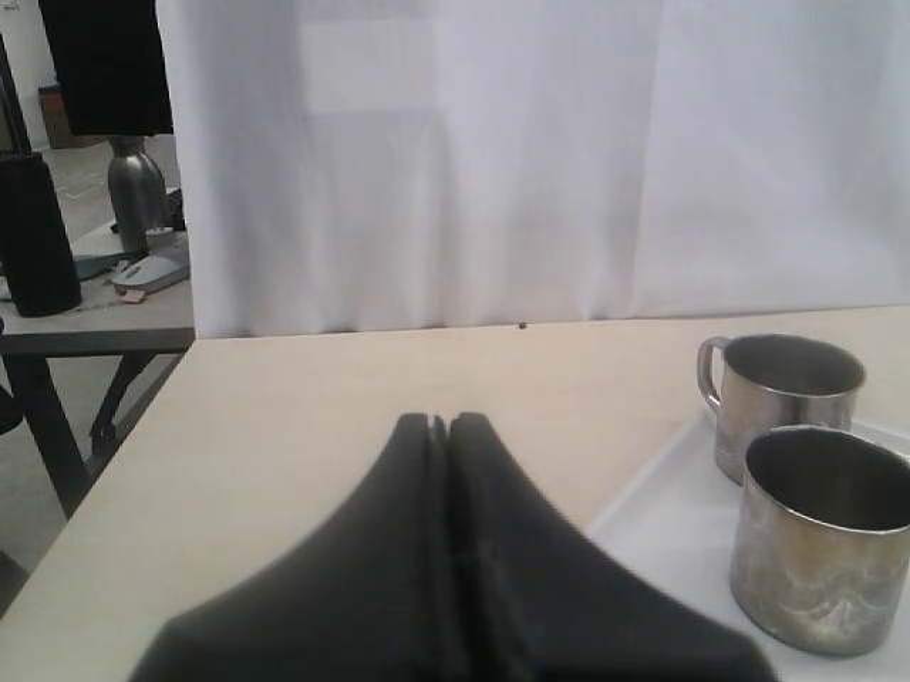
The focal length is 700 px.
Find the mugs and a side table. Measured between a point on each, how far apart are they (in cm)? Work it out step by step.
Mugs: pixel (823, 533), depth ≈ 30.5 cm
Side table: pixel (86, 304), depth ≈ 80.0 cm
Offset in the image plane ≈ 58.4 cm
Depth offset = 80.0 − 30.5 = 49.5 cm
Distance = √(offset in the image plane² + depth offset²) = √(58.4² + 49.5²) = 76.6 cm
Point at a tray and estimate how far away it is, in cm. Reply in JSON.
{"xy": [661, 533], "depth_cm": 41.7}
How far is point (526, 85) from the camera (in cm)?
60.7
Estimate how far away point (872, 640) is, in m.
0.330
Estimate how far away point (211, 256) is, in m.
0.654
